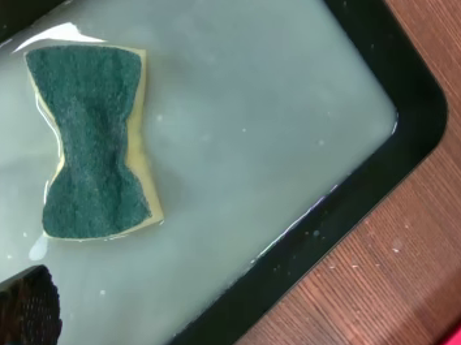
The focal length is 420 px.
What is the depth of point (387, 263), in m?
0.27
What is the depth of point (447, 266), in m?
0.29
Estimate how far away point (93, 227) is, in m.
0.19
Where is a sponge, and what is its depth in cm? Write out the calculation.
Pixel: (90, 77)
Endpoints: (84, 45), (104, 237)
Size in the image = √((104 - 84)² + (237 - 45)²) = 193 px
True size ≈ 8.7 cm
Distance = focal length · true size / size in the image = 420 · 8.7 / 193 = 18.9 cm
